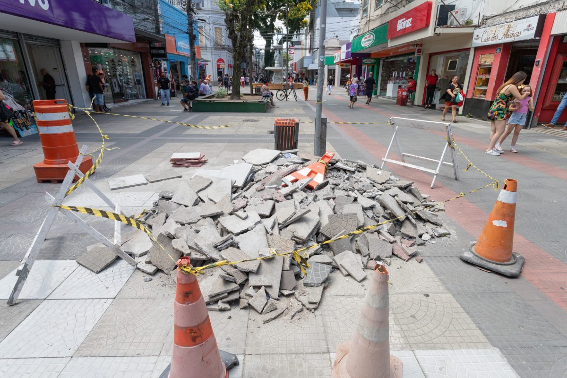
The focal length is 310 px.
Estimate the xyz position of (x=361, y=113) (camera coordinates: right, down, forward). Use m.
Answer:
(4.42, -4.29, 17.78)

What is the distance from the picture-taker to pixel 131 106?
20.4m

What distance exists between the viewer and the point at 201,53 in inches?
2163

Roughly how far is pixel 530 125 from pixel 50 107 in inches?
624

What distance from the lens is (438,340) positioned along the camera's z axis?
2.69 meters

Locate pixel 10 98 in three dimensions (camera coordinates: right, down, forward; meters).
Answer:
(-8.82, -2.90, 10.14)

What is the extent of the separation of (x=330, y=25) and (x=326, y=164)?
5670cm

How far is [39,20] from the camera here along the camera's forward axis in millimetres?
9125

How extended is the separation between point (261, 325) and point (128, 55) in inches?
928

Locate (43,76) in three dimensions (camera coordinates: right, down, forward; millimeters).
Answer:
(-10557, -4961, 13836)

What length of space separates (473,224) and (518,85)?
5.42m

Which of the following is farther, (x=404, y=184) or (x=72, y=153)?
(x=72, y=153)

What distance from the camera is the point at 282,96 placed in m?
28.5

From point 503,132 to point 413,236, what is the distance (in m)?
6.99

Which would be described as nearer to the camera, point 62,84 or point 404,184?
point 404,184

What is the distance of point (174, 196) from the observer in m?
4.90

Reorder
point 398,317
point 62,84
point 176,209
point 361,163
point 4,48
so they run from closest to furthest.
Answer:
1. point 398,317
2. point 176,209
3. point 361,163
4. point 4,48
5. point 62,84

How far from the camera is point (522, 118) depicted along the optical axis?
8125mm

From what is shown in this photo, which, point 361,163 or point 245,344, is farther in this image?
point 361,163

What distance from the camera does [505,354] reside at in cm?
255

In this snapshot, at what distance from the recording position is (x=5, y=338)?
2695mm

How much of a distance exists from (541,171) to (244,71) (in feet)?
189

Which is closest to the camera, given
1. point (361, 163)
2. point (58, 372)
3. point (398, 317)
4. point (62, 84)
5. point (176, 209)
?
point (58, 372)
